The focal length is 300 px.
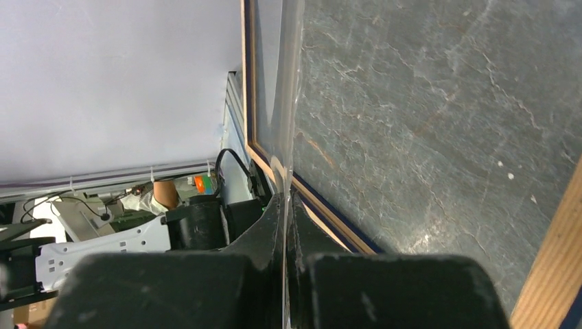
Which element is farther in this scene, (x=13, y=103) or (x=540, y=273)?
(x=13, y=103)

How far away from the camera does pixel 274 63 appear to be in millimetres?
385

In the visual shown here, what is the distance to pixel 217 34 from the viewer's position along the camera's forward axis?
1.781 ft

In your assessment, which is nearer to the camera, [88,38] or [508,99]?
[508,99]

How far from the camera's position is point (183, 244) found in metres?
0.401

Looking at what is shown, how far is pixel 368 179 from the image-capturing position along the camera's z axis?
0.800ft

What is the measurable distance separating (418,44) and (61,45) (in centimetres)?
54.0

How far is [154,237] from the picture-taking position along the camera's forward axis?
404mm

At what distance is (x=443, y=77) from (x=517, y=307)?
0.126 metres

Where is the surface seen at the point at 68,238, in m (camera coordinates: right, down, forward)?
(-0.506, 0.167, 0.675)

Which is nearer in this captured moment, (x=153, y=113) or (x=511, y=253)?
(x=511, y=253)

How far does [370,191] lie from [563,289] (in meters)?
0.130

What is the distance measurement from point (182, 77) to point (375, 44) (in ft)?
1.554

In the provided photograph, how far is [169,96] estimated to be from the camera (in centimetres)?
61.2

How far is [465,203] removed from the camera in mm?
166

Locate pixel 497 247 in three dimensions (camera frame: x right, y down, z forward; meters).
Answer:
(0.108, 0.042, 0.153)

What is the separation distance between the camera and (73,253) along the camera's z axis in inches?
16.00
